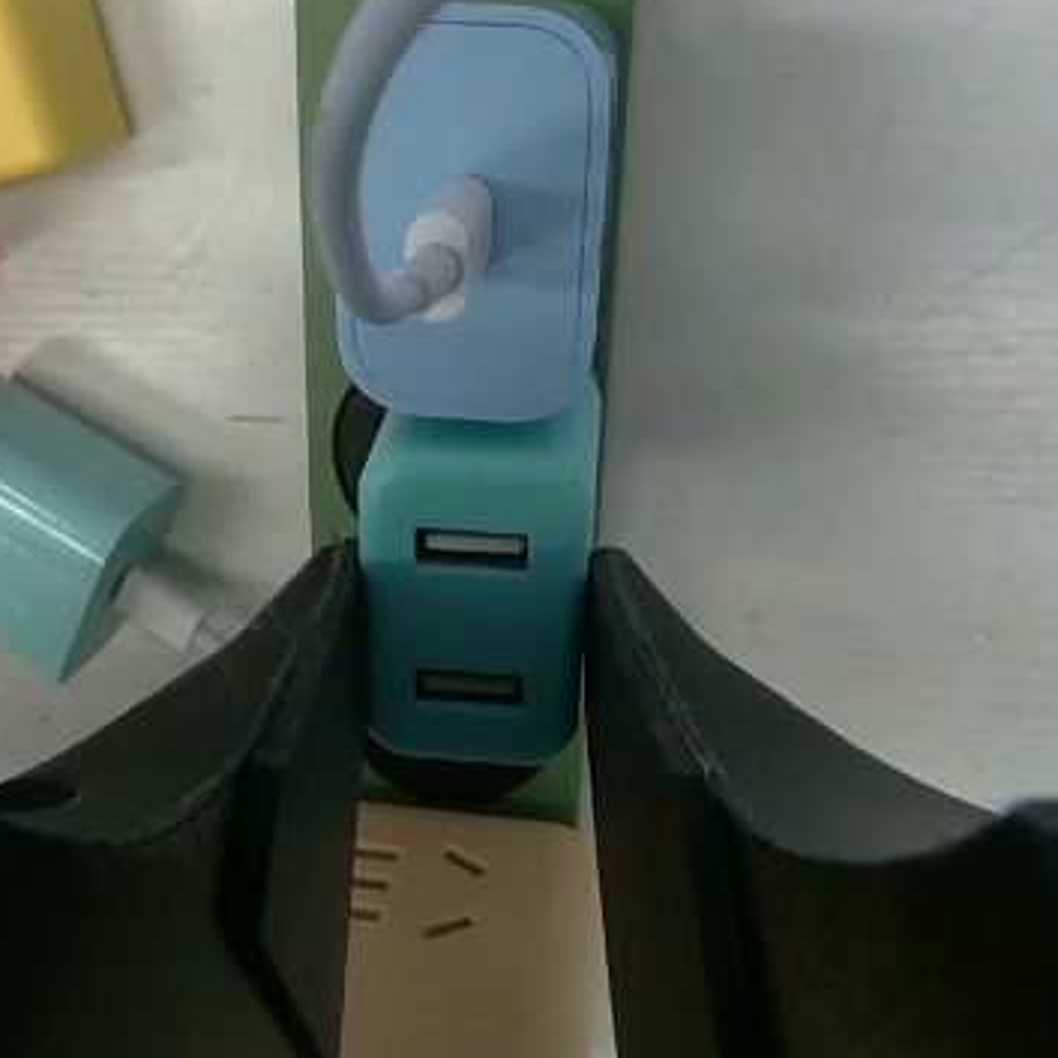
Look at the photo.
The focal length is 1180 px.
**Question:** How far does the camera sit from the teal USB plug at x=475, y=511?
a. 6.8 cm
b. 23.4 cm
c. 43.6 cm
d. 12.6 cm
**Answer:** d.

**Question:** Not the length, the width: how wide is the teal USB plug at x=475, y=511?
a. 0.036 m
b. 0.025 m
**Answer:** b.

